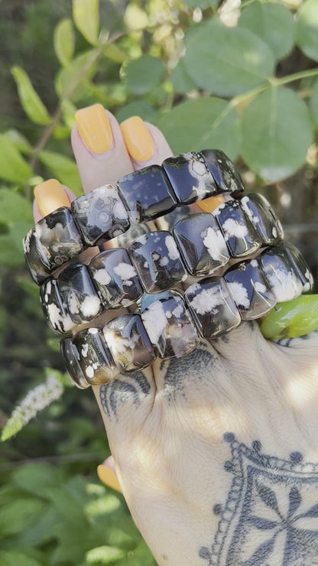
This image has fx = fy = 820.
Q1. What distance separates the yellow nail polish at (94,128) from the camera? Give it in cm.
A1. Approx. 24.3 cm

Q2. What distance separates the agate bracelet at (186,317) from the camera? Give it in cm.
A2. Approx. 22.8 cm

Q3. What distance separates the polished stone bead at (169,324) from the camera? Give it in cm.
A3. Approx. 22.7 cm

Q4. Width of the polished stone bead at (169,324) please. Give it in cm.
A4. Approx. 1.3 cm

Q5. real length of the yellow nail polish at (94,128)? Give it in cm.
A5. Approx. 1.4 cm

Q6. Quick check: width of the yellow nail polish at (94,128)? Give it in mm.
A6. Approx. 9 mm

